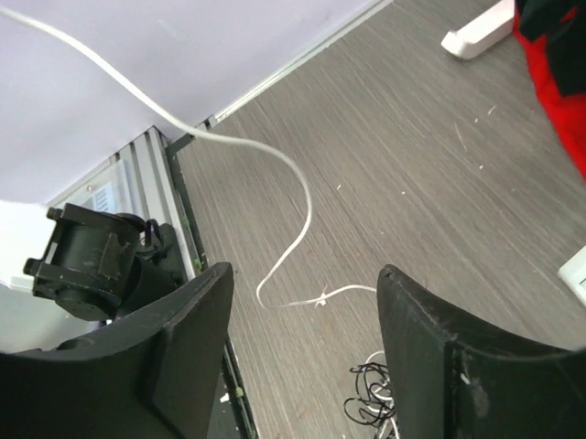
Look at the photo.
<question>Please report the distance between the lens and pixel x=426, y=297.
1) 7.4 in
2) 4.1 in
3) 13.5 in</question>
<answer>2) 4.1 in</answer>
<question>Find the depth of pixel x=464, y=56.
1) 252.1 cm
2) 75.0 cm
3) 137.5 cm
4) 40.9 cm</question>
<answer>4) 40.9 cm</answer>
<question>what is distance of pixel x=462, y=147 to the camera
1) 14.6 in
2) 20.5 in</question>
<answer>1) 14.6 in</answer>
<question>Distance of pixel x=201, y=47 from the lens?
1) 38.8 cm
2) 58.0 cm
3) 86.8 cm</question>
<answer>2) 58.0 cm</answer>
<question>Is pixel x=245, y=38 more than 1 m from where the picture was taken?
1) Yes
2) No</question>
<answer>2) No</answer>
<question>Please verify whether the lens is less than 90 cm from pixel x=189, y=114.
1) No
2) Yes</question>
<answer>2) Yes</answer>
